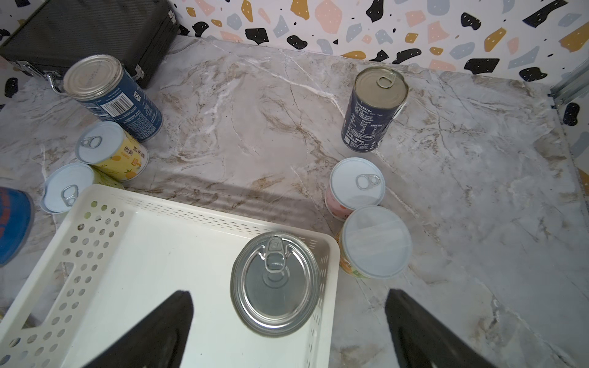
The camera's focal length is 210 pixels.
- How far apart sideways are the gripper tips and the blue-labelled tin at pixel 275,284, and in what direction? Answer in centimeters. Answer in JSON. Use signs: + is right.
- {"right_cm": -1.5}
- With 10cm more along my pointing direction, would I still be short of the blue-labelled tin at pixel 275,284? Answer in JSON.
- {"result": false}
